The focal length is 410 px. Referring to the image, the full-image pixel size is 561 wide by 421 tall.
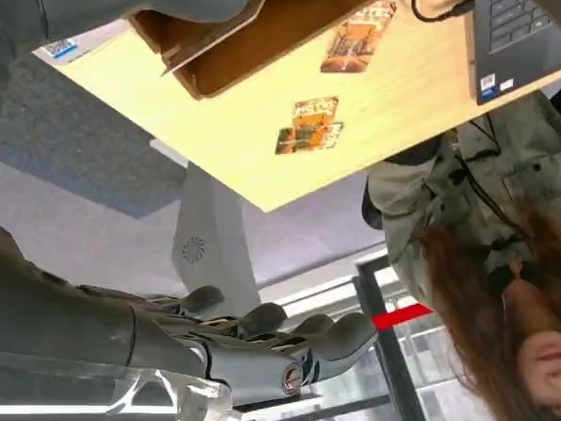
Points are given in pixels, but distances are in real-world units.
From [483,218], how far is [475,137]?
0.171 meters

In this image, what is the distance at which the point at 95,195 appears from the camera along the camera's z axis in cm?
198.5

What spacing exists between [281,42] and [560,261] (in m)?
0.762

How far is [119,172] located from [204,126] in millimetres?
1524

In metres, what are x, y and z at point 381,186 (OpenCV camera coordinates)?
(0.229, -0.055, 0.943)

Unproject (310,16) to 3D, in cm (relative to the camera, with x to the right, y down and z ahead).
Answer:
(1.6, -10.4, 21.8)

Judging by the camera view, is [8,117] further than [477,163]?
Yes

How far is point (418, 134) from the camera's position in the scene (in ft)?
2.007

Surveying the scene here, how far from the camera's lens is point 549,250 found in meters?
0.776

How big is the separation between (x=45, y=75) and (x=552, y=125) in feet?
4.651

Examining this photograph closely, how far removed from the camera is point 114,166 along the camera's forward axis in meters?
1.805

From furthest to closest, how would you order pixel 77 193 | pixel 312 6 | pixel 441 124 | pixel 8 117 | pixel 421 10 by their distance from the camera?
pixel 77 193
pixel 8 117
pixel 441 124
pixel 421 10
pixel 312 6

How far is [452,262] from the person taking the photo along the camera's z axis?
2.775 ft

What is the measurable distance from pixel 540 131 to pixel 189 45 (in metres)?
0.853

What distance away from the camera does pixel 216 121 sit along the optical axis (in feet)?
1.560

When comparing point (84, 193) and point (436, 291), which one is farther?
point (84, 193)

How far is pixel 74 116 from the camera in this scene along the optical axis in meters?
1.482

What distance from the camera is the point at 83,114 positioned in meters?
1.487

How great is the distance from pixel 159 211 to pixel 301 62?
1.974 m

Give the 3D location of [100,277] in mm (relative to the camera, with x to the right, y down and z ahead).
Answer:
(-1302, 480, 2887)

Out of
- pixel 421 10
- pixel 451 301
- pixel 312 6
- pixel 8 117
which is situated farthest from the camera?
pixel 8 117

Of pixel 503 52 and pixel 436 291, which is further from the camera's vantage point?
pixel 436 291

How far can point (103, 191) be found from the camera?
1.958m
